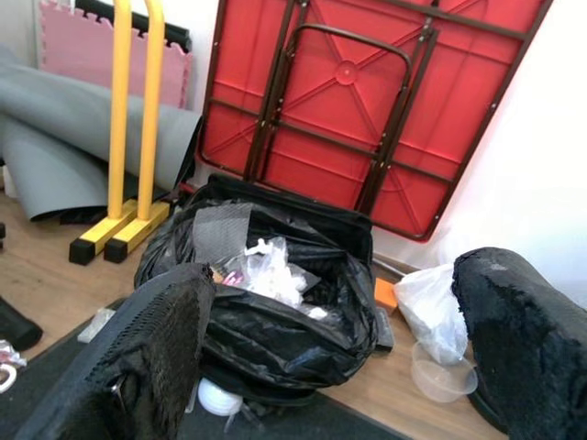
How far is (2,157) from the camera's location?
3.834ft

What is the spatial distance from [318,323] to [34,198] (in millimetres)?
890

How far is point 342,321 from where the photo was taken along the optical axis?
78.5 centimetres

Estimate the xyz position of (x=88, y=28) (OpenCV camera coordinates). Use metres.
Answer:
(-0.692, -0.631, 1.246)

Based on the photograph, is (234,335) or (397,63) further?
(397,63)

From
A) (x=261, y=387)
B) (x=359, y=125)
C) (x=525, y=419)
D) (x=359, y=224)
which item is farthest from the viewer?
(x=359, y=125)

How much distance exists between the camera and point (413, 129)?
3.705 feet

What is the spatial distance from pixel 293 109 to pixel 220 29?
331mm

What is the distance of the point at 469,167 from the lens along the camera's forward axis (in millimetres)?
1192

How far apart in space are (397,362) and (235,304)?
543 mm

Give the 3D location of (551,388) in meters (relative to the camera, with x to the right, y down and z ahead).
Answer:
(0.044, 0.030, 0.064)

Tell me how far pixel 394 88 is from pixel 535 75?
1.292ft

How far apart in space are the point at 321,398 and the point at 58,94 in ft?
3.548

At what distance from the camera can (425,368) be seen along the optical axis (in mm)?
1017

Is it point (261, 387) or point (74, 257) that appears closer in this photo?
point (261, 387)

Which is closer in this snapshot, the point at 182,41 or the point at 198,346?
the point at 198,346

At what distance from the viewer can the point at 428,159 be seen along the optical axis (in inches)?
45.25

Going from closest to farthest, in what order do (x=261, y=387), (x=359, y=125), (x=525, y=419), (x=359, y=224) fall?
1. (x=525, y=419)
2. (x=261, y=387)
3. (x=359, y=224)
4. (x=359, y=125)

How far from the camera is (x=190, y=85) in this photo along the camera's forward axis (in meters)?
1.313

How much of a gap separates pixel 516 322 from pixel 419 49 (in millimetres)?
1114

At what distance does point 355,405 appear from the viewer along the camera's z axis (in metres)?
0.864

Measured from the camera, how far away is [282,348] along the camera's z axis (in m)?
0.738

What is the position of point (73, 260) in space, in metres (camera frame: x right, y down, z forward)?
(-0.610, 0.123, 1.025)
